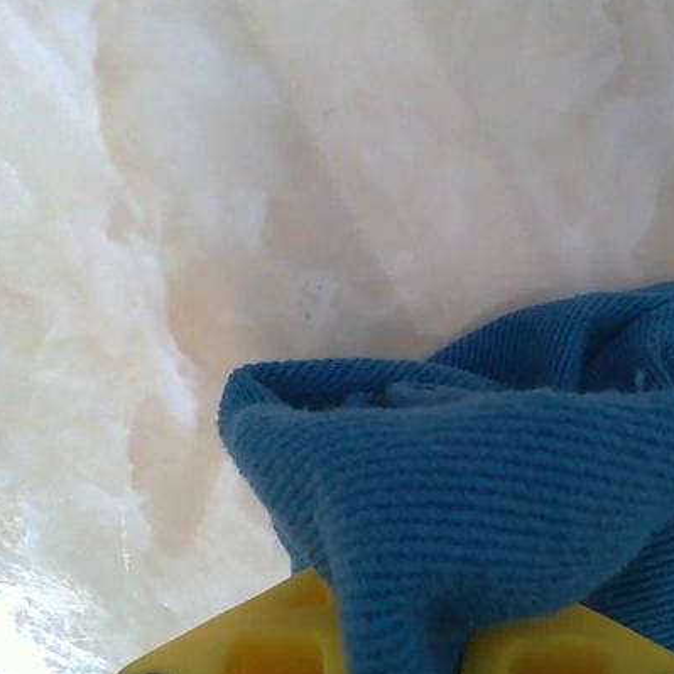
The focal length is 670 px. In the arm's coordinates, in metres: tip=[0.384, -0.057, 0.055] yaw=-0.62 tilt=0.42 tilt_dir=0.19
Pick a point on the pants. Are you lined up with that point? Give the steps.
Pants: at (526, 478)
Spot straight below the gripper: (357, 505)
Gap right in the image ~ 0.002 m
Gap up in the image ~ 0.028 m
Image right, in the arm's axes = (cos(yaw), sin(yaw)) = (cos(-0.62), sin(-0.62)) = (0.814, -0.581)
Image up, in the arm's axes = (-sin(yaw), cos(yaw)) = (0.581, 0.814)
Move = gap right * image right + gap up * image up = 0.002 * (0.814, -0.581) + 0.028 * (0.581, 0.814) = (0.018, 0.022) m
Target = tip + move = (0.384, -0.057) + (0.018, 0.022) = (0.402, -0.035) m
Length of the move = sqrt(0.018**2 + 0.022**2) = 0.028 m
Lined up (within 0.02 m)? 0.028 >= 0.02, so no
